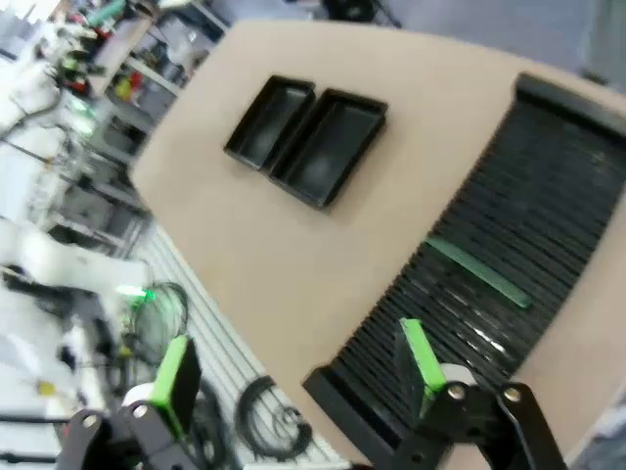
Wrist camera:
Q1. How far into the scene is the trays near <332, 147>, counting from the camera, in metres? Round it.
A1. 0.55 metres or so.

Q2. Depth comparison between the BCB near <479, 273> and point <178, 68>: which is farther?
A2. Point <178, 68> is further.

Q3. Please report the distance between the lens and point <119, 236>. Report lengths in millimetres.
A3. 2923 millimetres or so.

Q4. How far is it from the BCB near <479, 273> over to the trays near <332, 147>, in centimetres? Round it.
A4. It's about 31 centimetres.

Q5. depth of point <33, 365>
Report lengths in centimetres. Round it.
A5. Its depth is about 75 centimetres.

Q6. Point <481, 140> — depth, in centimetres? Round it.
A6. I'd say 41 centimetres.

